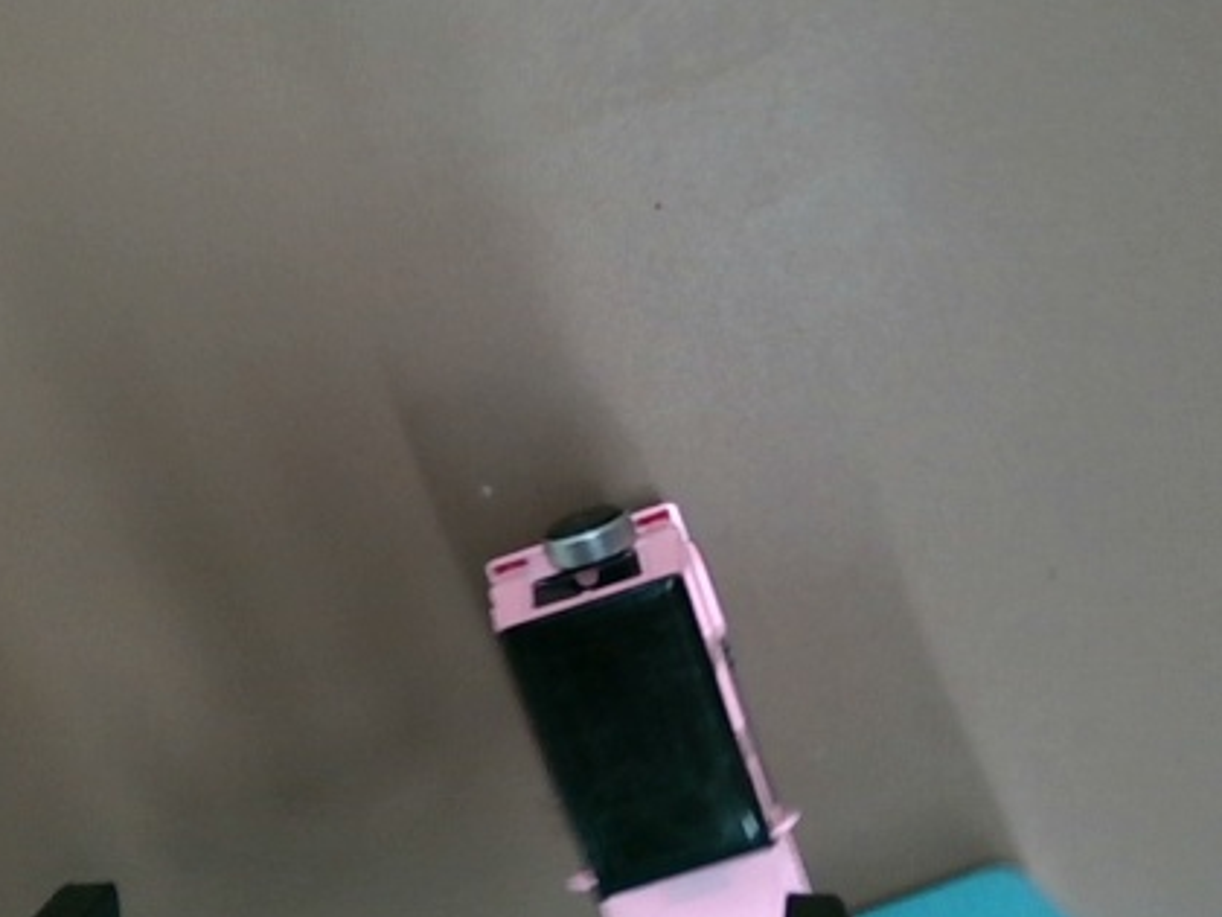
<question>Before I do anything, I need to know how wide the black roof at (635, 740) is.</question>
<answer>4 cm.</answer>
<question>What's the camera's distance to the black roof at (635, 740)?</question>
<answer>25 cm.</answer>
